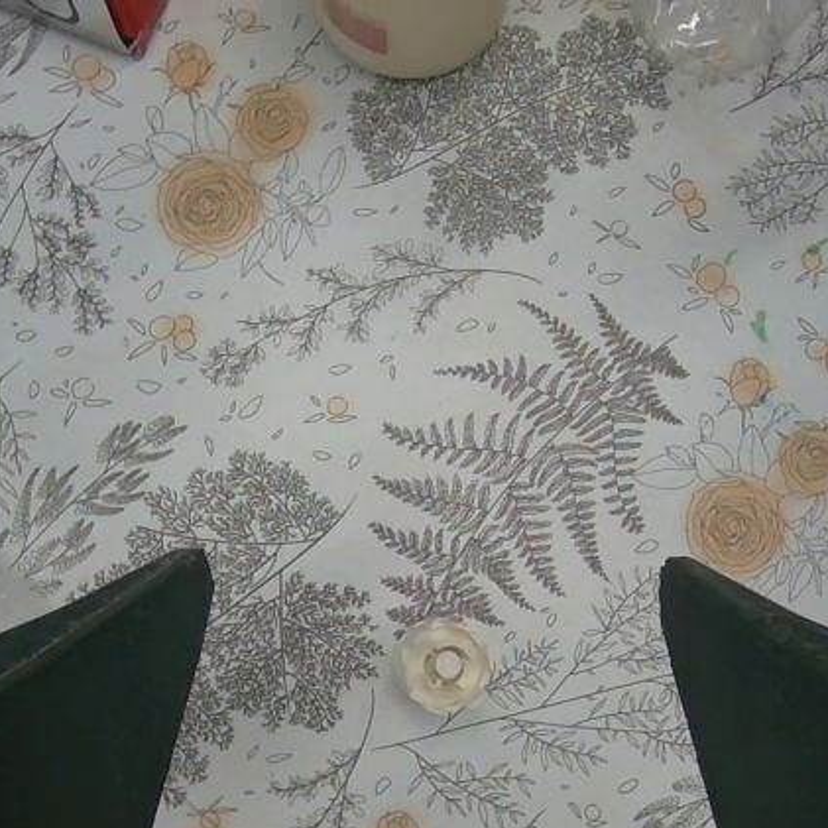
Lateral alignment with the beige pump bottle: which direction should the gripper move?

left

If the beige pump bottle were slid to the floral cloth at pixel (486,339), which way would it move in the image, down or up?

down

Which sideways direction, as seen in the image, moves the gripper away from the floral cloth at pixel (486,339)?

left

